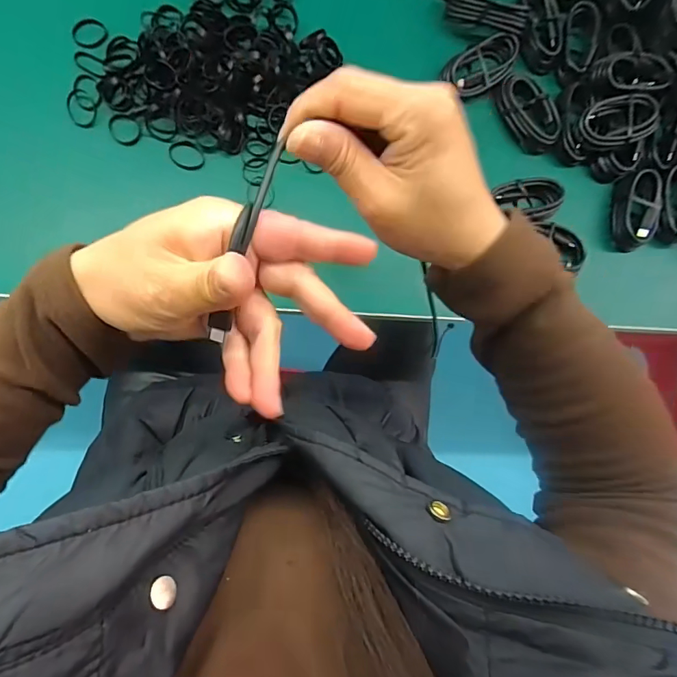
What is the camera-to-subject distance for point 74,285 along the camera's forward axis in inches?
8.13

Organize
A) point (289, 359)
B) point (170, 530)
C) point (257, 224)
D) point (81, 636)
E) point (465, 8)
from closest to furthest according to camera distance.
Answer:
point (81, 636) → point (170, 530) → point (257, 224) → point (465, 8) → point (289, 359)

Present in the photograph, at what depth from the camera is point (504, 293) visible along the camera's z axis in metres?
0.236

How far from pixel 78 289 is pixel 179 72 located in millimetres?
245

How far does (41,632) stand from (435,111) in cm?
22.6

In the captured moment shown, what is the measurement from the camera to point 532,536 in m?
0.196

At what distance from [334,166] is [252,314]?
0.261 feet

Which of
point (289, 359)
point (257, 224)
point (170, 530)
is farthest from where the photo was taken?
point (289, 359)

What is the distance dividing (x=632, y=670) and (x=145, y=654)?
15.8 cm

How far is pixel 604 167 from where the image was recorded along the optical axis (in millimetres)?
442

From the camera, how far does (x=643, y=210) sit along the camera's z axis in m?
0.436

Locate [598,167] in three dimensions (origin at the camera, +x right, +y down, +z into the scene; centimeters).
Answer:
(24.2, -15.9, 44.7)

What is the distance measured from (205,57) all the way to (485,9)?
0.249 m

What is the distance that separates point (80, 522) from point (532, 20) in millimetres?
522

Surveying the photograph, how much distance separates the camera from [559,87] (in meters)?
0.458

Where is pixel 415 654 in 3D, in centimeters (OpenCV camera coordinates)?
(2.9, 12.1, 17.1)

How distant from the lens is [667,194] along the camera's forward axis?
1.426ft

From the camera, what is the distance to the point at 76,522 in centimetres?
12.6

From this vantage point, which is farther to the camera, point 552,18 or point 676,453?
point 552,18

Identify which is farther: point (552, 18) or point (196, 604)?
point (552, 18)

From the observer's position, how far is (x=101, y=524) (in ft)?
0.429

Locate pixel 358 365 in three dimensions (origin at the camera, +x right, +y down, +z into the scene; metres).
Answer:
(0.025, 0.037, 0.609)

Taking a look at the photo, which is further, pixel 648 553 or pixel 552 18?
pixel 552 18
